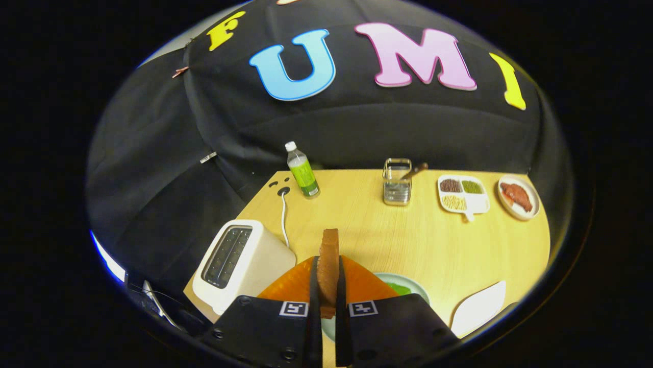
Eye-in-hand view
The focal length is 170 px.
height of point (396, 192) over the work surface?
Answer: Point (396, 192) is 39mm above the work surface.
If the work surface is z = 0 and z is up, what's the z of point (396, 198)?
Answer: Point (396, 198) is 25mm above the work surface.
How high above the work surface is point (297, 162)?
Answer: Point (297, 162) is 157mm above the work surface.
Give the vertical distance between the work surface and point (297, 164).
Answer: Point (297, 164) is 149mm above the work surface.
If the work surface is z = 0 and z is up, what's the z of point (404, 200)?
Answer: Relative to the work surface, the height of point (404, 200) is 20mm.
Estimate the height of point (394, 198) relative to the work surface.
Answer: Point (394, 198) is 24mm above the work surface.
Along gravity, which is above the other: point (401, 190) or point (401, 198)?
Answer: The one that's higher is point (401, 190).
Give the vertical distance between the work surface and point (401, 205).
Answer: Measured up from the work surface, point (401, 205) is at 0mm.
